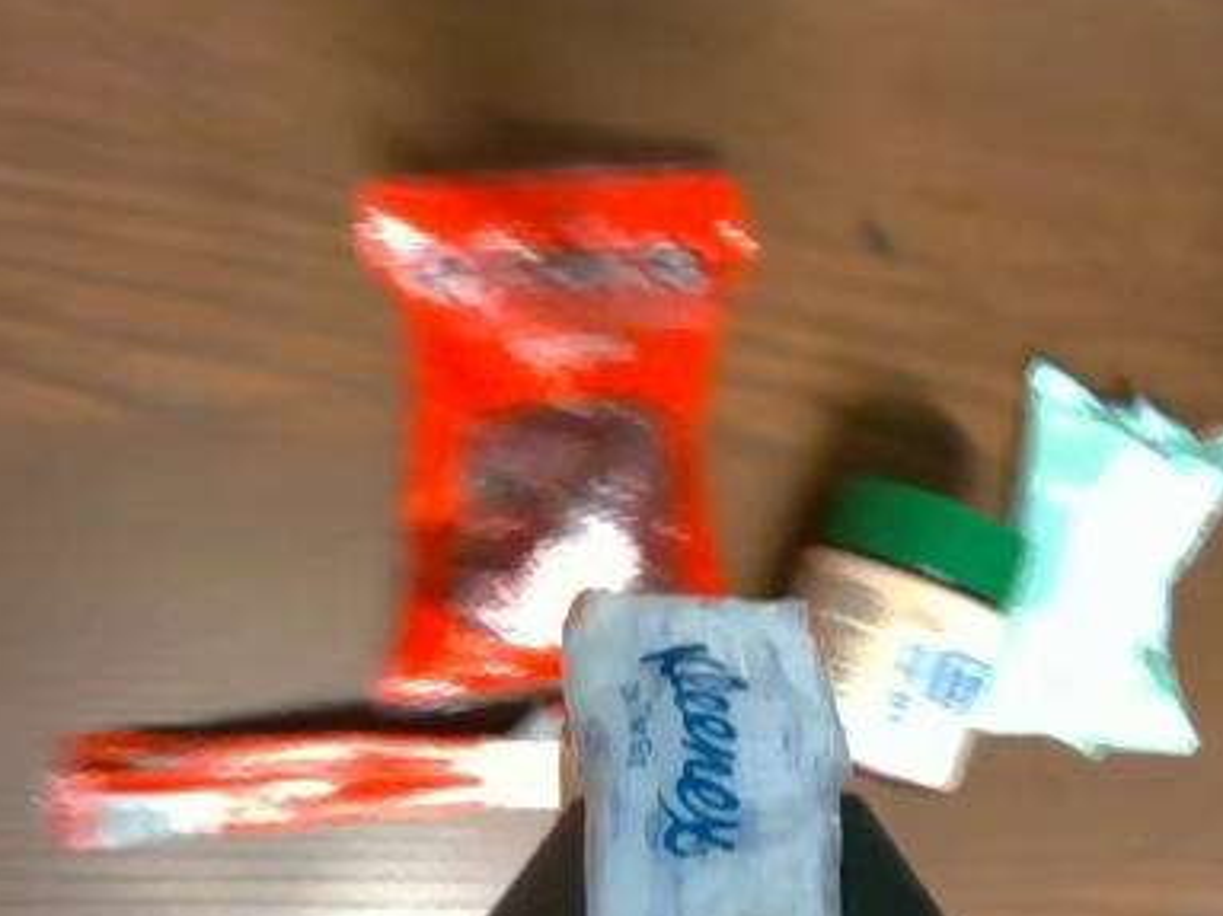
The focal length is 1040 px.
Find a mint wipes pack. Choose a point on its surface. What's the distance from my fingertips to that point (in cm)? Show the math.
Where the fingertips would meet: pixel (688, 856), depth ≈ 9.5 cm
Mint wipes pack: pixel (694, 690), depth ≈ 8.3 cm
Forward = object depth − fingertip depth = 8.3 − 9.5 = -1.2 cm
Right of the fingertips ≈ 0.1 cm
Down from the fingertips ≈ -1.8 cm
Distance = √(forward² + right² + down²) = √((-1.2)² + 0.1² + (-1.8)²) = 2.2 cm
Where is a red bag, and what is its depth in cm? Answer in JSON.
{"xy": [557, 276], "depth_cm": 30.5}
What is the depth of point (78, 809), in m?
0.296
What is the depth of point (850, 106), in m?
0.364
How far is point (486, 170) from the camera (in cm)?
32.9
